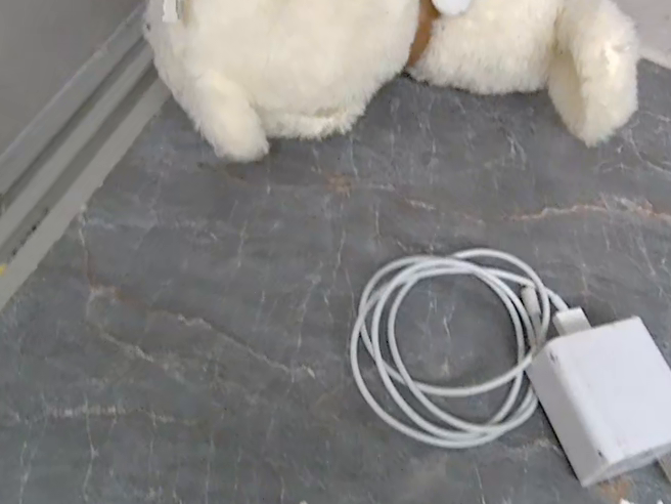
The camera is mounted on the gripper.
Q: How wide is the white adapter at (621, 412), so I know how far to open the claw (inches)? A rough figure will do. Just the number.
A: 2
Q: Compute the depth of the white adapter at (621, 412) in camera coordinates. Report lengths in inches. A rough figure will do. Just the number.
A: 10
